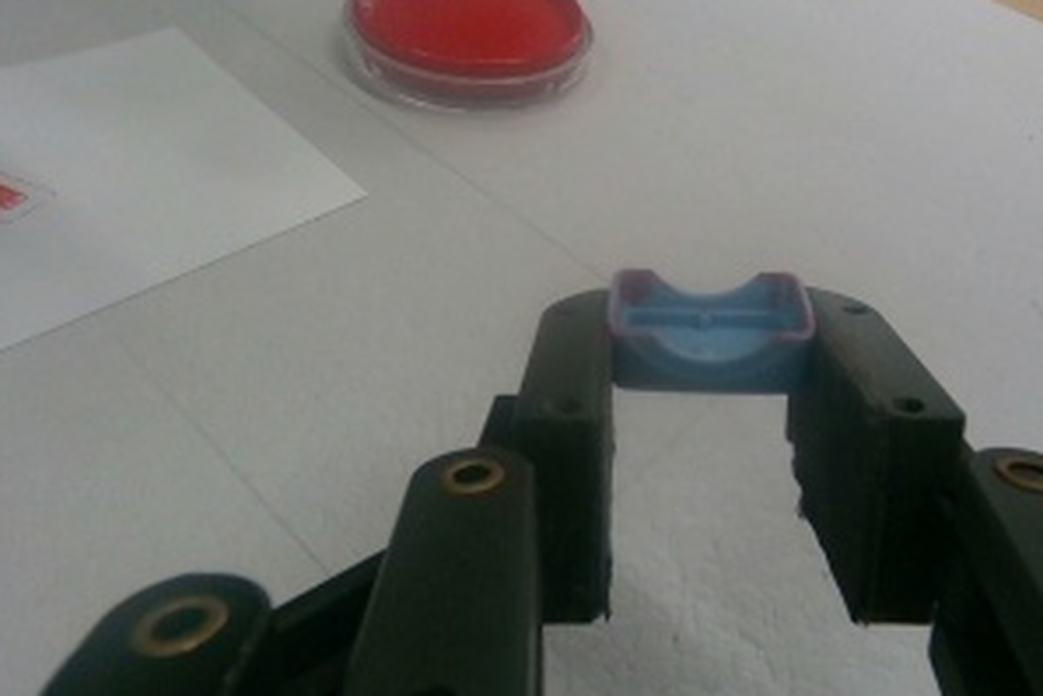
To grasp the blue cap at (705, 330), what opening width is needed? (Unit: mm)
That'd be about 10 mm.

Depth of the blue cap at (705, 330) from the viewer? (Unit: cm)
Roughly 8.2 cm.

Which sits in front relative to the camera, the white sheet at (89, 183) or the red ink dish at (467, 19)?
Going with the white sheet.

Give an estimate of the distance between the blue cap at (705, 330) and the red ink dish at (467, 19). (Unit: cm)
Close to 20.2 cm.

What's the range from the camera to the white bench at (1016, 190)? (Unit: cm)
Maybe 25.4 cm.

